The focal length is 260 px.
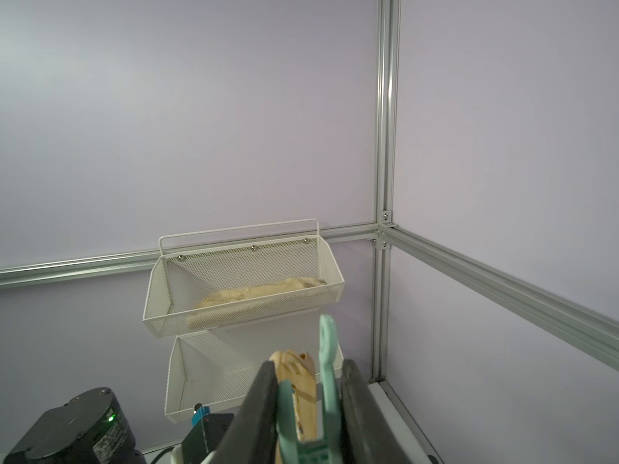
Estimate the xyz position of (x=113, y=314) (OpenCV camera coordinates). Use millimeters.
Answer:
(-395, 154, 521)

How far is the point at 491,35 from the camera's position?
34.2 centimetres

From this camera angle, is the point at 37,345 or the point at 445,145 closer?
the point at 445,145

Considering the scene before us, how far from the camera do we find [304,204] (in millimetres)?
578

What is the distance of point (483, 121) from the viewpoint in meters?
0.369

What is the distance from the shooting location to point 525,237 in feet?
1.092

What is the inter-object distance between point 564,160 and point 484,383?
0.325m

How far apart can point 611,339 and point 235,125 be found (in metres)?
0.577

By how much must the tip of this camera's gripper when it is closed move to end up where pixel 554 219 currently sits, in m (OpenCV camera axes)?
(0.279, -0.062, 0.204)

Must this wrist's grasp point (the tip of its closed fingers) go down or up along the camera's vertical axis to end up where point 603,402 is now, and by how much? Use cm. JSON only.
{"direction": "down", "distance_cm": 11.6}

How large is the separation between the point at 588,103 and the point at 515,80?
0.286ft

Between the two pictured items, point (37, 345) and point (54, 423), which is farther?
point (37, 345)

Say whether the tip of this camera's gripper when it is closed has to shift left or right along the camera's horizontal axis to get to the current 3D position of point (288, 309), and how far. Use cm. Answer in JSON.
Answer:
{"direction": "left", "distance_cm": 3.8}

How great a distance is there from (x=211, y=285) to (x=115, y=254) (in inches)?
7.28

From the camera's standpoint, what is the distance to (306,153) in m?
0.553

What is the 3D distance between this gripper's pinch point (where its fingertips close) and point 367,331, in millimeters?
667

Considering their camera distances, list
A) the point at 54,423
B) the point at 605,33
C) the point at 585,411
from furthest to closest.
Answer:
1. the point at 585,411
2. the point at 605,33
3. the point at 54,423

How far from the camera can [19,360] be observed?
497 mm

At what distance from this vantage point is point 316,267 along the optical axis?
1.921 feet

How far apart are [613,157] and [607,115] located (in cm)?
3.8

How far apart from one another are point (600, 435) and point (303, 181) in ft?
1.716

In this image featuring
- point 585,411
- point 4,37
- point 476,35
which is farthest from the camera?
point 4,37

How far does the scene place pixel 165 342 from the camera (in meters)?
0.564

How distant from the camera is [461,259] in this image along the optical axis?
1.400ft

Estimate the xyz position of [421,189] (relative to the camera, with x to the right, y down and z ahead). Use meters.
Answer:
(0.218, -0.078, 0.510)

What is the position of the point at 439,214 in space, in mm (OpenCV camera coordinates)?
(233, -31, 470)
